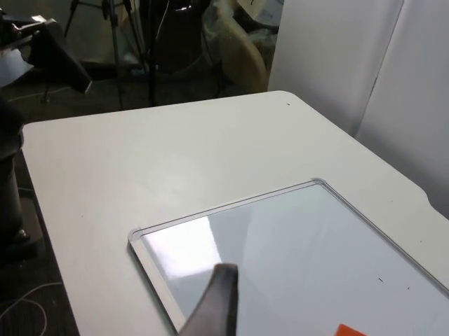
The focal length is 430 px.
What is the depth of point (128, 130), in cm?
89.8
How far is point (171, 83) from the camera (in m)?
2.781
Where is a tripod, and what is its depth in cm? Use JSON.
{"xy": [109, 10], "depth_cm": 219.8}
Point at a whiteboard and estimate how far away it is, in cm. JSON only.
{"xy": [318, 269], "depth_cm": 64.1}
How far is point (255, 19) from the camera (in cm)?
203.0
